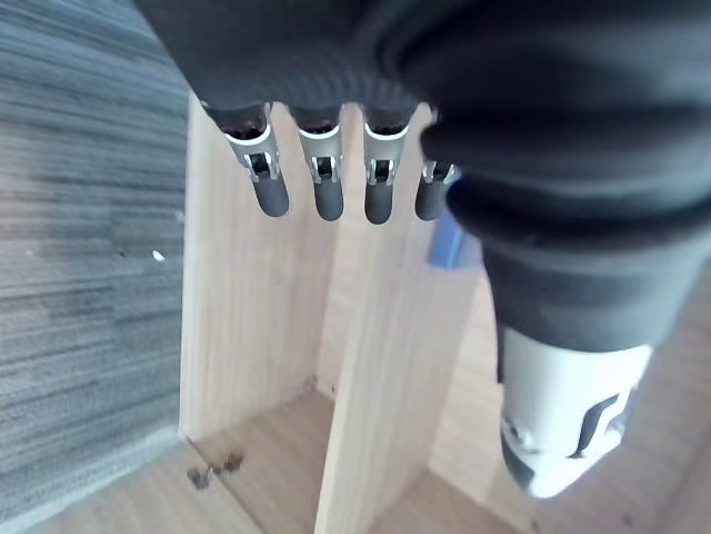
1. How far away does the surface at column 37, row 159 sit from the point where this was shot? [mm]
Estimated at 481 mm.
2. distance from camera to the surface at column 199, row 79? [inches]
Maybe 2.9 in.
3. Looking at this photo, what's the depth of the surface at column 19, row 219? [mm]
485 mm from the camera.
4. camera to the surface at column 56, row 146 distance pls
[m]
Around 0.492 m.
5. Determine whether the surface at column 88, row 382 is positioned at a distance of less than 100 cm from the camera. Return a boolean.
True
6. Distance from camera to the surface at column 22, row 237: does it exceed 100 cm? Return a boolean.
False
